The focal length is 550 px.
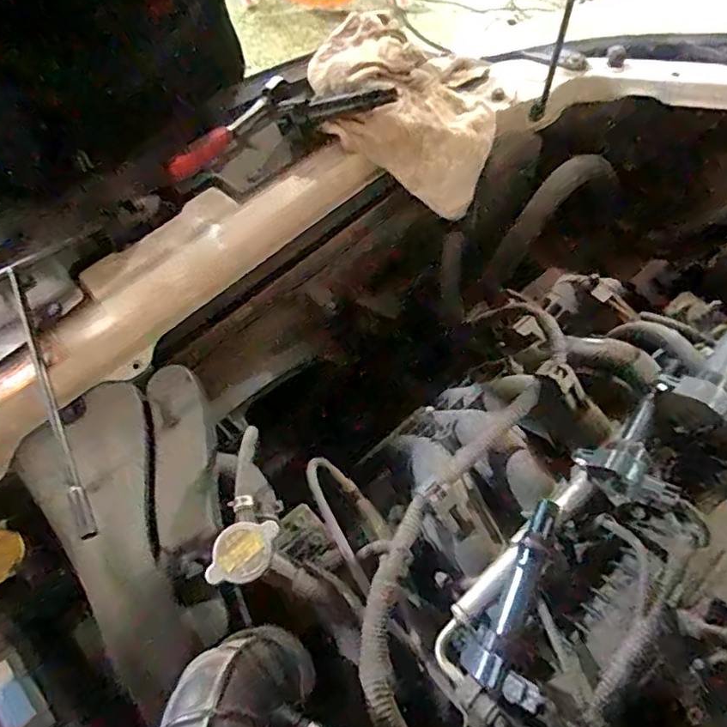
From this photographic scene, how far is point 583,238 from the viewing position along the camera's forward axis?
0.708 m

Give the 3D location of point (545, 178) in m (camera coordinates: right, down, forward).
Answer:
(0.234, -0.237, 0.706)

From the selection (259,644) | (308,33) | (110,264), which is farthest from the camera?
(308,33)

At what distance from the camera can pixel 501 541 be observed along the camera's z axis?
479 millimetres

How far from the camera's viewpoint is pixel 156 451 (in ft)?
1.659

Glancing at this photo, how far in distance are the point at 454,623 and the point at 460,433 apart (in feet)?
0.584

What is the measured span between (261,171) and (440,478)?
394 mm

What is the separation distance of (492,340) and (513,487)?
0.230 m

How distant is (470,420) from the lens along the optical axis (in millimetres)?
532

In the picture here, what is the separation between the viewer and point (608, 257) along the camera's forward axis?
2.318 feet

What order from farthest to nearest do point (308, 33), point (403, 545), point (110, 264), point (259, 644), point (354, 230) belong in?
point (308, 33) > point (354, 230) > point (110, 264) > point (403, 545) > point (259, 644)

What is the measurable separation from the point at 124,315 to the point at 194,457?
0.174 m

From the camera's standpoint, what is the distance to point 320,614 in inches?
18.28

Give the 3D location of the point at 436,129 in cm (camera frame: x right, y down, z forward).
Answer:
(8.2, -26.3, 61.6)

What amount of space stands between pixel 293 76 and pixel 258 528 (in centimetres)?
53.9

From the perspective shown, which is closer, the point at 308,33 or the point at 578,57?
the point at 578,57

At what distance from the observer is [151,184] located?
608 mm

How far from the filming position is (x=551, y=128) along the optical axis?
0.692 meters

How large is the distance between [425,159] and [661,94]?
0.299m

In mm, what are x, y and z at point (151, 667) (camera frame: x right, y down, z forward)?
(-163, 234, 422)

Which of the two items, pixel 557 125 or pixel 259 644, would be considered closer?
pixel 259 644

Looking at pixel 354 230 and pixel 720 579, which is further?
pixel 354 230

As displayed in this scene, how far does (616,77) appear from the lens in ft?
2.179
